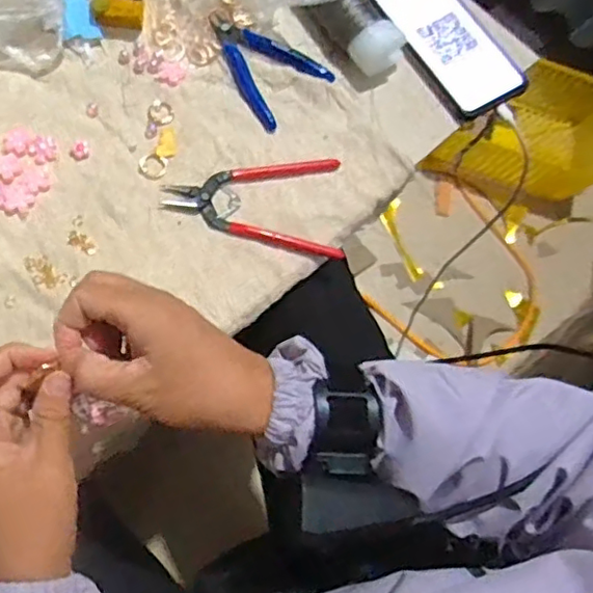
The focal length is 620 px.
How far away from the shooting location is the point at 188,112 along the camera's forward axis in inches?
20.28

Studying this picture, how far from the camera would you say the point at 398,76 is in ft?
1.86

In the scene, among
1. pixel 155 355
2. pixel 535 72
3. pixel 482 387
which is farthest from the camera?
pixel 535 72

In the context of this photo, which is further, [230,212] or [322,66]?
[322,66]

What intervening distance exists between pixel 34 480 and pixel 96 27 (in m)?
0.39

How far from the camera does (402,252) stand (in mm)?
1080

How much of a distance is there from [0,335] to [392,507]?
0.30 meters

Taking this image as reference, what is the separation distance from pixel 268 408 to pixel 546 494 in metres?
0.16

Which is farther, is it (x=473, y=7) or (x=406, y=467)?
(x=473, y=7)

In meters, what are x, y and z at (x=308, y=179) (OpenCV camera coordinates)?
(0.008, -0.098, 0.520)

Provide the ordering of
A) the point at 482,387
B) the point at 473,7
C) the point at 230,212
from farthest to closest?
the point at 473,7
the point at 230,212
the point at 482,387

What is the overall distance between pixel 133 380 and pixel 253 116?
0.928 ft

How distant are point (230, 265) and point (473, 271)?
2.283 feet

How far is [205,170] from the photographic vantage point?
503 millimetres

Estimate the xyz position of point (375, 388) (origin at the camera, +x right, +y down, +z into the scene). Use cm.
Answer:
(4.1, 5.1, 35.8)

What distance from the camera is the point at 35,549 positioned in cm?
31.3

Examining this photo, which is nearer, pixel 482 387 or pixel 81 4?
pixel 482 387

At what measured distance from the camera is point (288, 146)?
527 mm

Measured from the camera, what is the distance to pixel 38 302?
0.45 meters

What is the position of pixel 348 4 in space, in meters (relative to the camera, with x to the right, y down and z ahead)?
(0.042, -0.253, 0.541)

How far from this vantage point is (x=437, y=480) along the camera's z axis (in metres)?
0.36

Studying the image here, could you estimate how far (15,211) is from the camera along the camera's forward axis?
46.1 cm

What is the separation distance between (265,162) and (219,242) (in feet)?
0.27
